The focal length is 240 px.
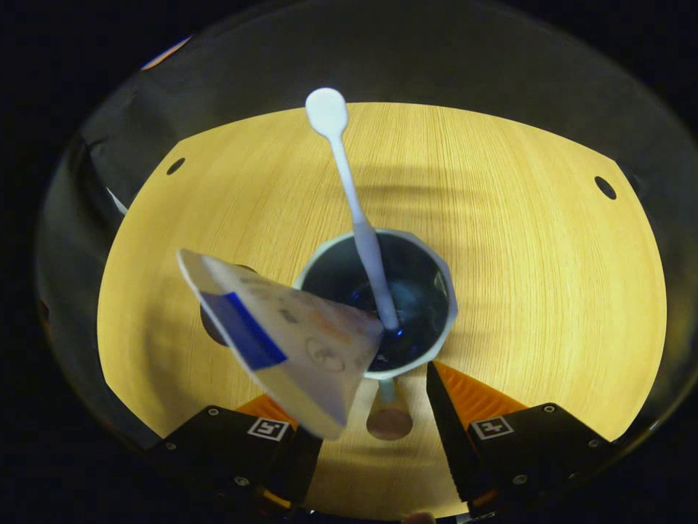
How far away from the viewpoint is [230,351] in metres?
0.201

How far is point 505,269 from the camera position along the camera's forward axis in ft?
0.604

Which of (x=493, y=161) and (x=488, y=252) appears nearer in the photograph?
(x=488, y=252)

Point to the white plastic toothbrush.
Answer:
(351, 188)

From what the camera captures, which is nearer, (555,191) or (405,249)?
(405,249)

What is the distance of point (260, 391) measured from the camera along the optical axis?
181 millimetres

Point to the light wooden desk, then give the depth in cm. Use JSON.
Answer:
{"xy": [550, 291], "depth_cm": 16.6}

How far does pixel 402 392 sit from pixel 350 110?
43.8 cm

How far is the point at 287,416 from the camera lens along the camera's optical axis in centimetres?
7.9

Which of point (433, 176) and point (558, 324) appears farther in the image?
point (433, 176)

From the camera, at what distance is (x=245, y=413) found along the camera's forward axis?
7.7cm

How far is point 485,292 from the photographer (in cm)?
18.1

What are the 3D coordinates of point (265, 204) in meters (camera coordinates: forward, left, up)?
(0.256, 0.100, 0.077)

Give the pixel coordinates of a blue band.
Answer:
(246, 333)

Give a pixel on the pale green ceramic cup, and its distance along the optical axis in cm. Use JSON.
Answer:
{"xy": [447, 291], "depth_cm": 9.7}

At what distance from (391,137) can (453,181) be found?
0.113m

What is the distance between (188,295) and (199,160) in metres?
0.300

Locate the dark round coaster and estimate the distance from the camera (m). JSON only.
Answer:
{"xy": [209, 331], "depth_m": 0.212}

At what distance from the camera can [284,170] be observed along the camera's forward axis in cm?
27.3

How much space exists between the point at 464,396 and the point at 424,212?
0.190 metres

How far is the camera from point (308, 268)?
0.114 meters

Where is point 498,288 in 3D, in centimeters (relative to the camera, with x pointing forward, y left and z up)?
(18.0, -13.5, -2.7)
